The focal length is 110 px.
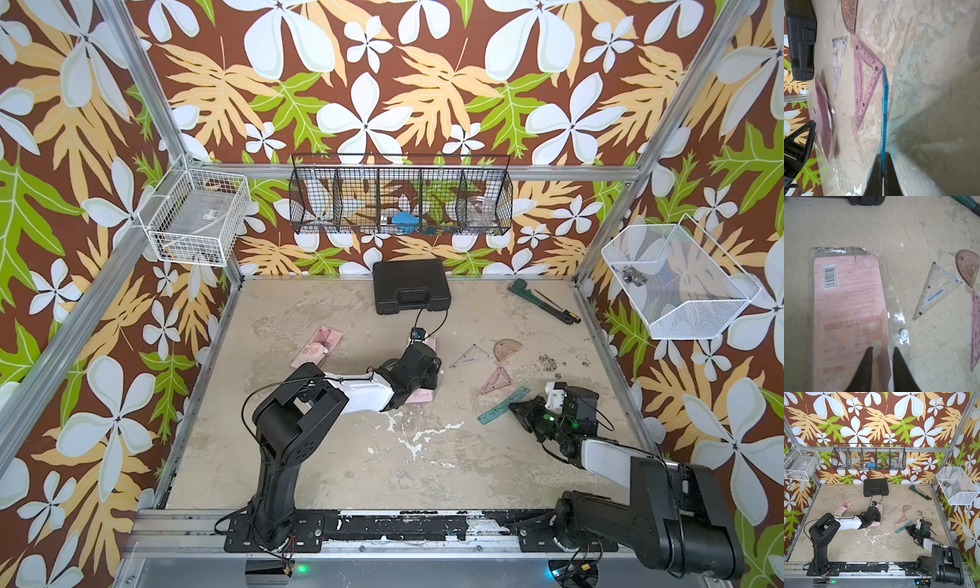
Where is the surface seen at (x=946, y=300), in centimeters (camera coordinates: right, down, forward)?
(10.9, 1.0, 18.4)

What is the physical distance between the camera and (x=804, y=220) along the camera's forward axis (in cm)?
16.0

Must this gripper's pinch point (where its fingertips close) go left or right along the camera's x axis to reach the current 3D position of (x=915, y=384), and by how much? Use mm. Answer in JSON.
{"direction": "right", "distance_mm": 17}

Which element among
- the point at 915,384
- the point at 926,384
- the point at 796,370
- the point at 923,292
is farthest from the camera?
the point at 923,292

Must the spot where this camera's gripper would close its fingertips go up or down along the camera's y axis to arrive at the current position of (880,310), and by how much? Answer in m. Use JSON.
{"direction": "up", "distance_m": 0.030}

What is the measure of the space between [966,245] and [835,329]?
0.320 meters

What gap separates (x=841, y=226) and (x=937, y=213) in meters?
0.237

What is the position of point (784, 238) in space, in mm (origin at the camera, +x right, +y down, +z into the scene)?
(-127, -68, 144)

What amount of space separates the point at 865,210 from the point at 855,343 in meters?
0.210

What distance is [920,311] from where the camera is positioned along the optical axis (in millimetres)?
164

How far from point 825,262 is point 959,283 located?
0.232m

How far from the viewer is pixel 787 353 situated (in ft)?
0.357

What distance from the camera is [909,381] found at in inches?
2.44

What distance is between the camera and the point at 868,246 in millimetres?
176

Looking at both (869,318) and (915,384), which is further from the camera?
(869,318)

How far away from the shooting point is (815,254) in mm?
148

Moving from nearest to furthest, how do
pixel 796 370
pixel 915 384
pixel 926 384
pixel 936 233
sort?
1. pixel 915 384
2. pixel 796 370
3. pixel 926 384
4. pixel 936 233

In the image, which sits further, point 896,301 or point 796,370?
point 896,301

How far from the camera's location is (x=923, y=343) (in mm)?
149

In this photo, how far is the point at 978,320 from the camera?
0.189m

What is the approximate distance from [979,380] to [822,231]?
30.4 cm

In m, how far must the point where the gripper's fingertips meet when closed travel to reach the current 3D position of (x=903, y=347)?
0.053

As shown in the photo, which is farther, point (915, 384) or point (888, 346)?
point (888, 346)

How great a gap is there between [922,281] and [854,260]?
0.114 metres

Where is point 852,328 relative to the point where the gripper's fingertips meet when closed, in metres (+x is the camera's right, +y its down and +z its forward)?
(-0.035, -0.013, 0.029)

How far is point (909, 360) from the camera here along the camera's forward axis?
0.137m

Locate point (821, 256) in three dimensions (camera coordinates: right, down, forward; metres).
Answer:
(-0.082, -0.048, 0.150)
